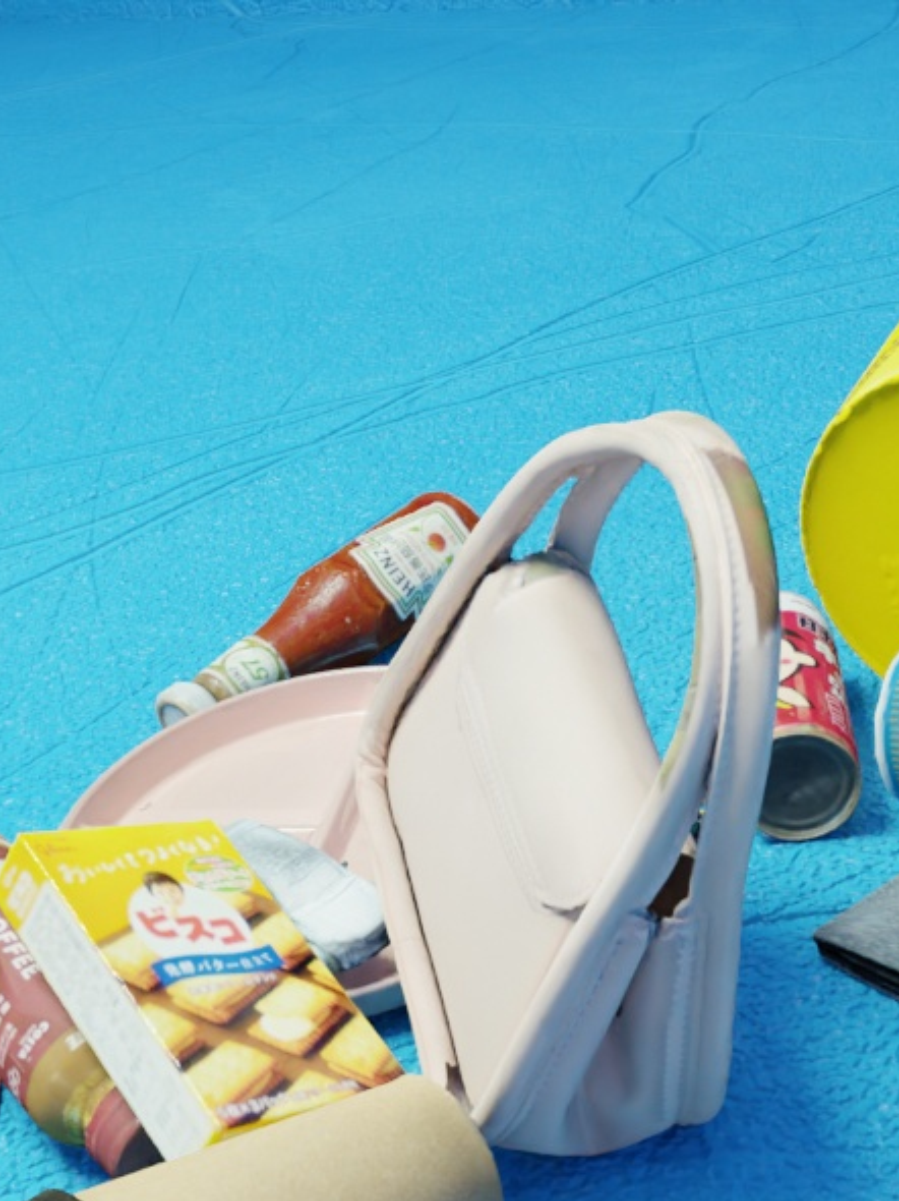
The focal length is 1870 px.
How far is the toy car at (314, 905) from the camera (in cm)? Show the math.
Edge pixels: (238, 820), (352, 968)
Physical span ~ 7.1 cm
Apparent span = sqrt((352 - 238)**2 + (968 - 820)**2) = 187 px
Distance from the camera = focal length * physical span / apparent span = 1870 * 7.1 / 187 = 71.0 cm
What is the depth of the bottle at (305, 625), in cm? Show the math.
Edge pixels: (164, 725), (477, 517)
Physical span ~ 18.8 cm
Apparent span = sqrt((477 - 164)**2 + (725 - 517)**2) = 376 px
Distance from the camera = focal length * physical span / apparent span = 1870 * 18.8 / 376 = 93.5 cm
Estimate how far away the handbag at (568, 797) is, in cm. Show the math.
Edge pixels: (610, 424), (517, 1153)
Physical span ~ 24.0 cm
Apparent span = sqrt((610 - 517)**2 + (1153 - 424)**2) = 735 px
Distance from the camera = focal length * physical span / apparent span = 1870 * 24.0 / 735 = 61.1 cm
